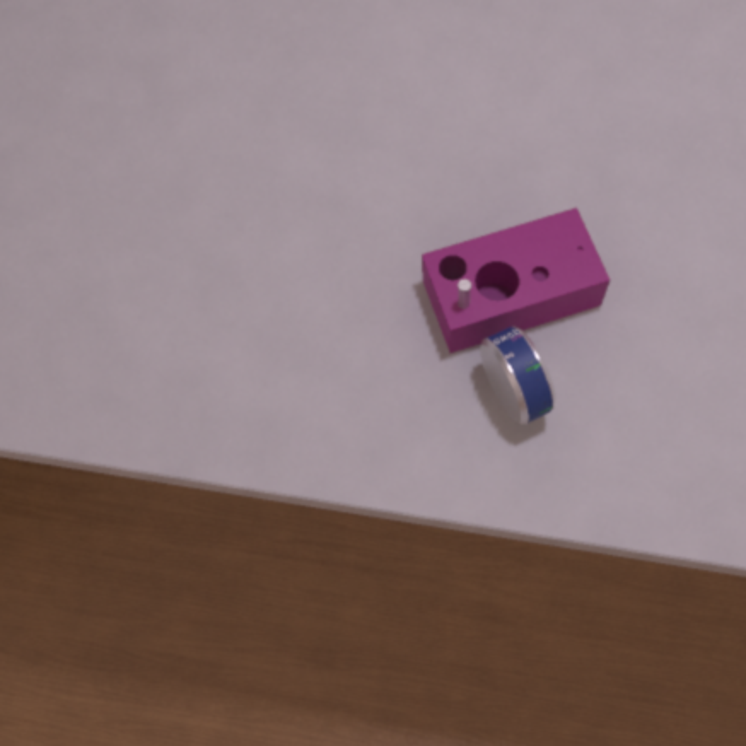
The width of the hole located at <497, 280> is 0.041m.
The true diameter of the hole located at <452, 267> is 0.027m.
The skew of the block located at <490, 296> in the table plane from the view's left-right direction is 17°.
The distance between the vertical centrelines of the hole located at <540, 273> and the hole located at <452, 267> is 0.081m.
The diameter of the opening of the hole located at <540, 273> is 0.016m.
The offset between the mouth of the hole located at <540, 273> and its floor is 0.011m.
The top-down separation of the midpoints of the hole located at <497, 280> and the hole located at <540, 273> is 0.041m.
